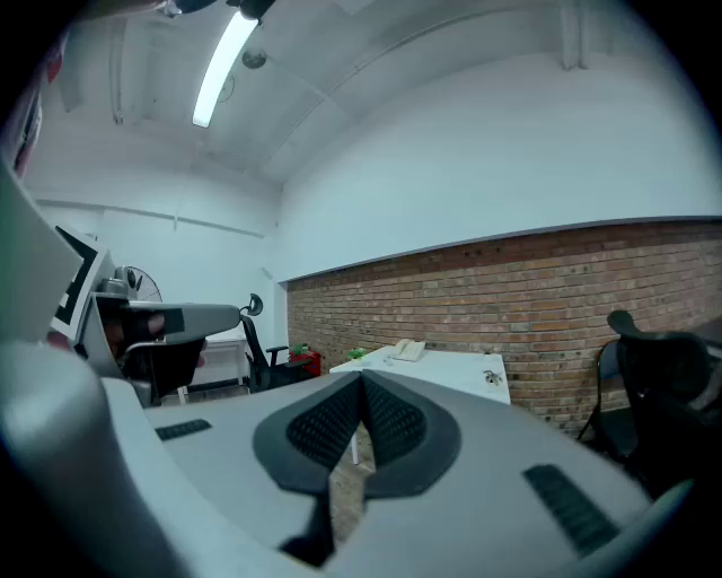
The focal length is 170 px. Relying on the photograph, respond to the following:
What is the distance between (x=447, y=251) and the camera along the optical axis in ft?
3.44

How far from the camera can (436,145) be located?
0.93 metres

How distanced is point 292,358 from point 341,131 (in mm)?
2776

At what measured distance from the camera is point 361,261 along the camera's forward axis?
1.33m

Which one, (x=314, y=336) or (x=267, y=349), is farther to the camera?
(x=314, y=336)

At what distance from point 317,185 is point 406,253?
1.46 metres

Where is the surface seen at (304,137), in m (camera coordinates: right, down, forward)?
(-0.696, -1.851, 1.652)

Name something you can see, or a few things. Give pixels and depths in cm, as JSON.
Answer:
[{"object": "white table", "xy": [458, 367], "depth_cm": 74.4}, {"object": "desk telephone", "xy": [407, 351], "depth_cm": 97.6}]

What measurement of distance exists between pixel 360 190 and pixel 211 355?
2.55m

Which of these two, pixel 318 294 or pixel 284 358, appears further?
pixel 284 358

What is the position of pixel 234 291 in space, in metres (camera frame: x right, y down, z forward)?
(-1.666, 0.066, 1.953)

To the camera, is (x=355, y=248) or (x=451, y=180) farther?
(x=355, y=248)

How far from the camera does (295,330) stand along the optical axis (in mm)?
2208

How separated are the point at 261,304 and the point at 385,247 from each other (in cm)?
103.4

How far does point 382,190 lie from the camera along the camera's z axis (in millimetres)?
1222

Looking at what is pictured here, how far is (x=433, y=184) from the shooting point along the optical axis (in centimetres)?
96.2

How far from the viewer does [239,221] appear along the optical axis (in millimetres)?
2065

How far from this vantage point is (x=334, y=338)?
168.8cm
